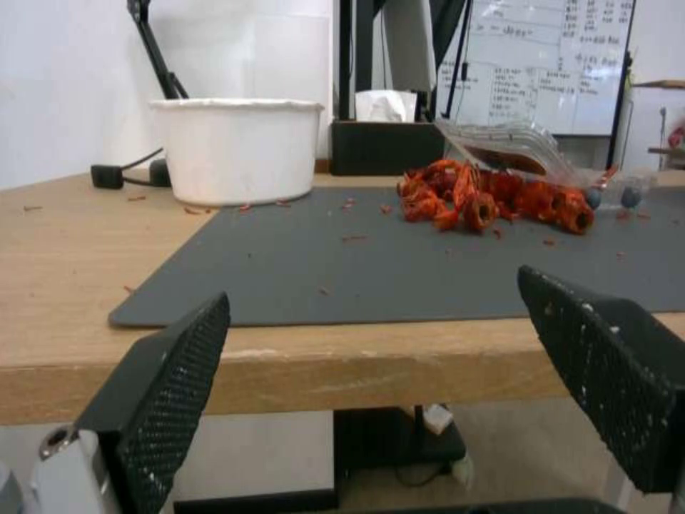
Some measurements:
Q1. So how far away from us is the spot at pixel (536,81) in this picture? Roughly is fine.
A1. 98 inches

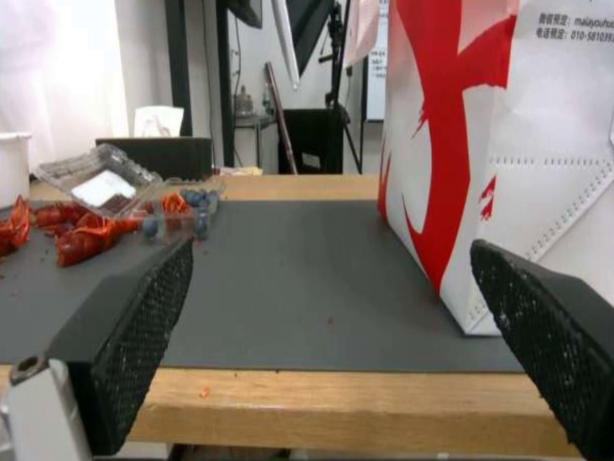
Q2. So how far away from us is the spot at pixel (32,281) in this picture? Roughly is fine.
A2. 13 inches

